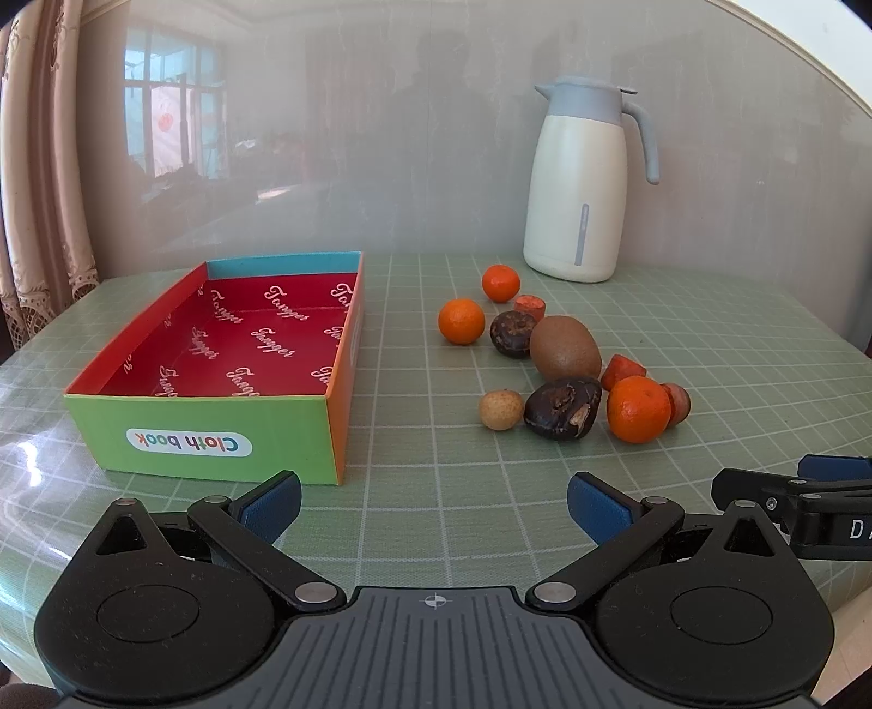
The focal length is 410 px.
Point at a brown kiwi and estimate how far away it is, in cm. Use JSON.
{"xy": [564, 348], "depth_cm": 26.8}
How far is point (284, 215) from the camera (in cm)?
54.7
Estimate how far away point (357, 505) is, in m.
0.196
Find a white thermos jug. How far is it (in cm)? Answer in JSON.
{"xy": [576, 205], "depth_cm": 43.7}
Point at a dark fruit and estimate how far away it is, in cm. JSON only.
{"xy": [561, 409], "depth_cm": 23.2}
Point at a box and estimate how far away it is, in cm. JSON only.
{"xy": [231, 377], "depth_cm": 28.3}
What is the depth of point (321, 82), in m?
0.448
